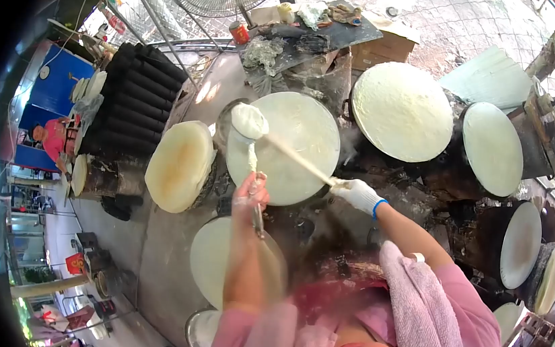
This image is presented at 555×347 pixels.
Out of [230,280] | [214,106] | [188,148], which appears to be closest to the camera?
[230,280]

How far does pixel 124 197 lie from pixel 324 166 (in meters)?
2.17

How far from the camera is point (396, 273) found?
25.0 centimetres

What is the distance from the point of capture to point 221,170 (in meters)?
0.90

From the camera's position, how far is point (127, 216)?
6.281 feet

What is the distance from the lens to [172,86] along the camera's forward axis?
150.9cm

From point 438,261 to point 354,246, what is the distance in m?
1.12

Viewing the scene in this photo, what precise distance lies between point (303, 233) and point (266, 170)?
1.154 ft

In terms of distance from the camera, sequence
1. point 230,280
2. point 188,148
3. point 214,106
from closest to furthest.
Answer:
point 230,280
point 188,148
point 214,106

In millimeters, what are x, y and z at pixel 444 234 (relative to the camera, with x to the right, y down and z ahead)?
(1160, 419, 1056)

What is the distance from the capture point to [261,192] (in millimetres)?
423

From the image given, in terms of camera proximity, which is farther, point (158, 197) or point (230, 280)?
point (158, 197)

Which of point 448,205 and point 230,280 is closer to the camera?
point 230,280

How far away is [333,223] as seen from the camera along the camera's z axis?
1.36m

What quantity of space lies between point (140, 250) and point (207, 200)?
1.66m

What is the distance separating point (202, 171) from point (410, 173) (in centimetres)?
104.4

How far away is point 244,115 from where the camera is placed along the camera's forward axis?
525 millimetres

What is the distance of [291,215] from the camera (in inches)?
34.82

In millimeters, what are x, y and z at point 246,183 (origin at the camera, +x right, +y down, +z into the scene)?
(-65, 21, 434)

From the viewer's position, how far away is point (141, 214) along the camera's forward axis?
74.24 inches

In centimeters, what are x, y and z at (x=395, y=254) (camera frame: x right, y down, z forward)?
(20.7, 14.4, 30.4)

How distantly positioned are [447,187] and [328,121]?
2.219 feet
